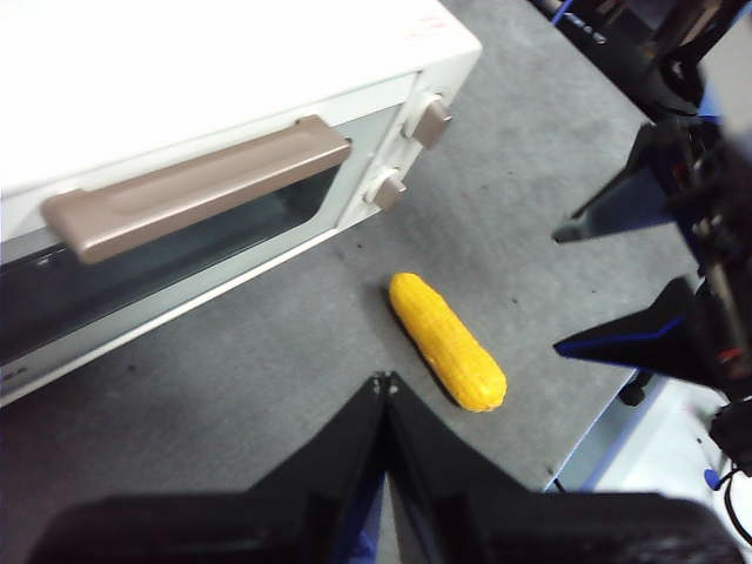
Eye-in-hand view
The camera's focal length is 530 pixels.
### With y growing downward, would a filter keeping objects whose y is smaller than the y of the corn keep the beige bar handle?
1. yes
2. no
1. yes

### Measuring horizontal pixel position from the image's left edge, is the beige bar handle nearer to that edge than the corn?
1. yes
2. no
1. yes

### Lowering the maximum range of a depth filter until one of the beige bar handle or the corn is dropped, which goes first?
1. the corn
2. the beige bar handle
1. the corn

### A laser rangefinder at the camera fires one pulse that strikes both the corn and the beige bar handle. Does the reflection off the corn come back earlier?
1. yes
2. no
2. no

### If the corn were knocked directly away from the beige bar handle, would it slide toward the right or left edge of the picture?
1. right
2. left
1. right

